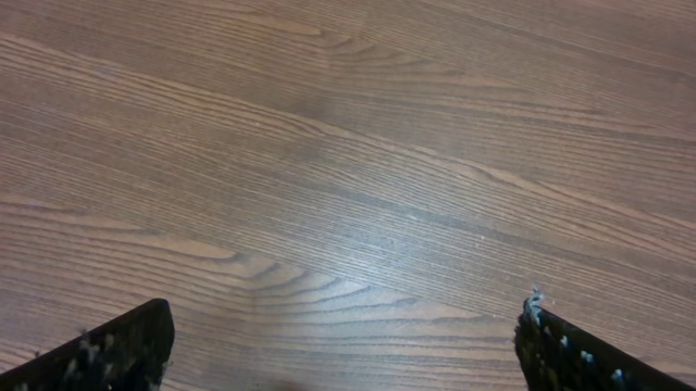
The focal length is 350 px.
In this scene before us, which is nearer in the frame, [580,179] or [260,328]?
[260,328]

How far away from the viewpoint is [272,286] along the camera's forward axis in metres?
0.343

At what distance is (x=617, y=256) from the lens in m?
0.395

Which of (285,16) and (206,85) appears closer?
(206,85)

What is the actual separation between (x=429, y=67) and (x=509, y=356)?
0.337 meters

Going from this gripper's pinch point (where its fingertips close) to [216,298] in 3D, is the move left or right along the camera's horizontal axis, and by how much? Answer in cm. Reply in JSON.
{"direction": "left", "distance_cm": 12.4}

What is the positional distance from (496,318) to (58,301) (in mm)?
417

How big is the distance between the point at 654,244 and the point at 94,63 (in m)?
0.667

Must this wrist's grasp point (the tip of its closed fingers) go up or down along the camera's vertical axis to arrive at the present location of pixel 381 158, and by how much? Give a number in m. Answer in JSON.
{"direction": "up", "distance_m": 0.076}

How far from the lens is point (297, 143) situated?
1.273ft

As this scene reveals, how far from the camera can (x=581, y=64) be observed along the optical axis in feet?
1.541

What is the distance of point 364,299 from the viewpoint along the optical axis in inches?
13.74

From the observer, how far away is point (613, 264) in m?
0.391

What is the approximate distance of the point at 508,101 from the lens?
1.436 feet

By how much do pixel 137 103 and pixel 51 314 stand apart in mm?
220

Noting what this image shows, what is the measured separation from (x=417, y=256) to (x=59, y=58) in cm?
44.5

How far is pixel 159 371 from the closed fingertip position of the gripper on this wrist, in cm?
5.0

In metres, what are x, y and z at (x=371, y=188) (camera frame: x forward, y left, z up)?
(0.383, -0.024, 0.008)

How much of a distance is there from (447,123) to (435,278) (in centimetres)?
18.2

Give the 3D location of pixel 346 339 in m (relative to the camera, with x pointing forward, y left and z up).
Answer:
(0.336, 0.003, -0.137)

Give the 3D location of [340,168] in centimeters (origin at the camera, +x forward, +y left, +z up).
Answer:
(38.6, 0.9, 2.9)

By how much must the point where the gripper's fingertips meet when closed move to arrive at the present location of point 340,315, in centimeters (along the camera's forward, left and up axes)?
(24.7, 0.7, -8.2)

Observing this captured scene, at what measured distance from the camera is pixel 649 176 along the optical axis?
43.1cm

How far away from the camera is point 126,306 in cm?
32.2

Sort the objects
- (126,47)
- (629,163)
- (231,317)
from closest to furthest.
1. (231,317)
2. (126,47)
3. (629,163)

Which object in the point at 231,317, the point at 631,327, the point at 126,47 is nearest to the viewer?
the point at 231,317
